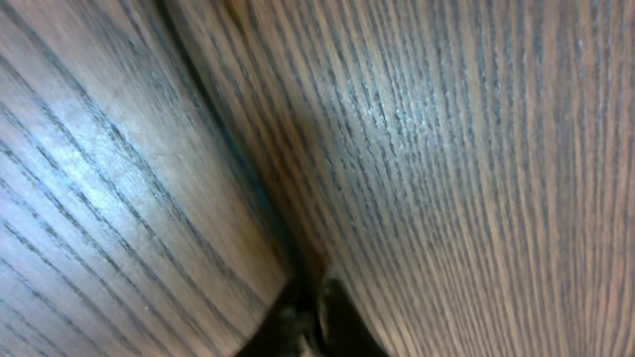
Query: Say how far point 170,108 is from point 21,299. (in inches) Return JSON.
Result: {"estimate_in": 2.7}
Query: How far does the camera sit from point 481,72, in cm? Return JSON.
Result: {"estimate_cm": 8.0}
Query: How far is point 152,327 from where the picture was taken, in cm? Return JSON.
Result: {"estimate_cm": 9.6}
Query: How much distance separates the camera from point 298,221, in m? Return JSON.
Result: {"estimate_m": 0.089}
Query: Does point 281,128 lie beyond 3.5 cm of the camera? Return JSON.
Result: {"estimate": true}
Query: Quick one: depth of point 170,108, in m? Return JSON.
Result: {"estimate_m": 0.073}
